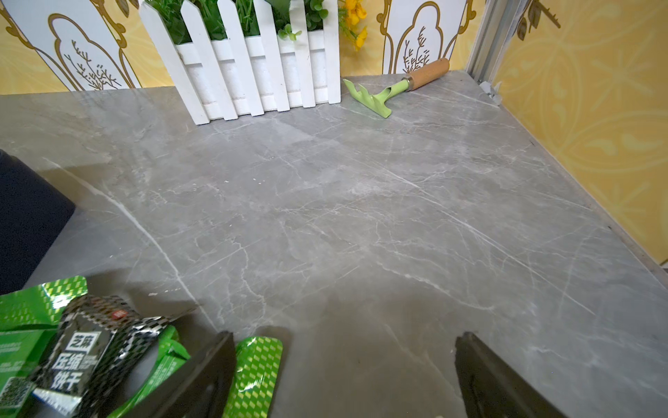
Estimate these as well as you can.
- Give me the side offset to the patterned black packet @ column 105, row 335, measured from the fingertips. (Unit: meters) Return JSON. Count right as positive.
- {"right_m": -0.131}
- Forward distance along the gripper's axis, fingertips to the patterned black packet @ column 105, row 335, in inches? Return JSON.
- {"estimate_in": 0.9}
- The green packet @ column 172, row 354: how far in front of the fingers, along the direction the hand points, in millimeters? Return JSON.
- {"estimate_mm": 25}
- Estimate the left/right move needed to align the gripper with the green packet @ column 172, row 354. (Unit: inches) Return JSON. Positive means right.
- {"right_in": -3.9}
